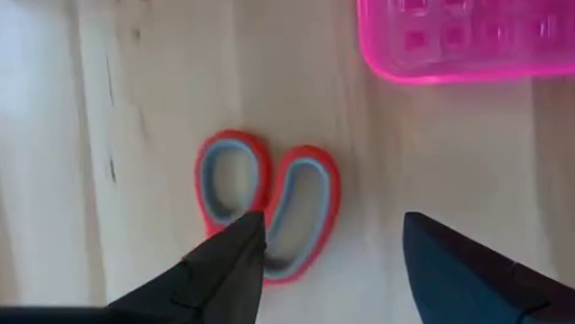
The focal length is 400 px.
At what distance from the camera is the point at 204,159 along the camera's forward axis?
0.204 m

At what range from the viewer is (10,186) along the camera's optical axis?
0.235m

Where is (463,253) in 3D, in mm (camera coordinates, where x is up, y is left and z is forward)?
(-19, -36, 78)

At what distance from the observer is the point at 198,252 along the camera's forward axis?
0.261 ft

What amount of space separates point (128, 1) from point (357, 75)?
0.125m

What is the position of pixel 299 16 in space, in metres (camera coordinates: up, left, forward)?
(0.069, -0.006, 0.188)

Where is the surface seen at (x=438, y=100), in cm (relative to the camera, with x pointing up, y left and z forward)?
(2.8, -6.9, 17.7)

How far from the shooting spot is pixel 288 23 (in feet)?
0.623

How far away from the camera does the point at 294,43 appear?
0.190m

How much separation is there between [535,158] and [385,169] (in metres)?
0.066

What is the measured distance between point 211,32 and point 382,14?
84 millimetres

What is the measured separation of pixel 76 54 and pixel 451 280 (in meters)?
0.219

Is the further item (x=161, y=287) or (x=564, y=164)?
(x=564, y=164)

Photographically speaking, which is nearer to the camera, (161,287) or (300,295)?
(161,287)

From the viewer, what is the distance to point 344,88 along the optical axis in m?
0.186

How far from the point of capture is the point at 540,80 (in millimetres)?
166

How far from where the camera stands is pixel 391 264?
18.7cm

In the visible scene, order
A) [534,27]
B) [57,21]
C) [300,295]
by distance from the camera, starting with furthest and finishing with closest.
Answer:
[57,21] → [300,295] → [534,27]

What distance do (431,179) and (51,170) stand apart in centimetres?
20.5

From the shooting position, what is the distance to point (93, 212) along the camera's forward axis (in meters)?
0.223

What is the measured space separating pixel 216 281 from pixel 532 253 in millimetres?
164

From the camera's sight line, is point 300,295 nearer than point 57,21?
Yes

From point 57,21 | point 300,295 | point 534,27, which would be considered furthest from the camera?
point 57,21
